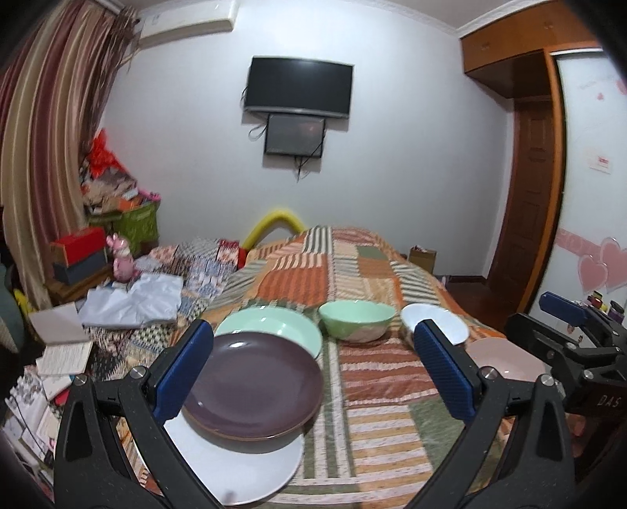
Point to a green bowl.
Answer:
(356, 319)

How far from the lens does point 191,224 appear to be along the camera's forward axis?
66.50 inches

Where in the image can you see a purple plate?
(254,386)

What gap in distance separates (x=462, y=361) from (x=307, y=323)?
1.282 feet

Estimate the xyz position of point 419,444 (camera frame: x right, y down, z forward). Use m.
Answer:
(0.125, 0.227, 0.196)

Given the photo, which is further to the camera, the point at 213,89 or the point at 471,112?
the point at 471,112

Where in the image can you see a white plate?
[250, 470]

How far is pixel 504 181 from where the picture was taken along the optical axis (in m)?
1.788

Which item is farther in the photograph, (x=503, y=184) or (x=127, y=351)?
(x=503, y=184)

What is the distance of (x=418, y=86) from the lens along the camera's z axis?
1.463 m

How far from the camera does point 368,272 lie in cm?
72.8

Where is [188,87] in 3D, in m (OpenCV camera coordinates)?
(-0.952, -1.250, 1.311)

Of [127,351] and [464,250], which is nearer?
[127,351]

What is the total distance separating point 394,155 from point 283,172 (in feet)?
2.802

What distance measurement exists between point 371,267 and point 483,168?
191.8cm

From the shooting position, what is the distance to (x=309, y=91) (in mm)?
1383

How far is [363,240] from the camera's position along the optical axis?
0.928m

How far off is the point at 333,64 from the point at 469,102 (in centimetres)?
128.3

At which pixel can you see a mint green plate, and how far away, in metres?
(274, 327), 0.442 metres

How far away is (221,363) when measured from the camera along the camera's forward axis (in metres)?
0.312

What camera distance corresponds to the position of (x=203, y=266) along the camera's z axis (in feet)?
3.406
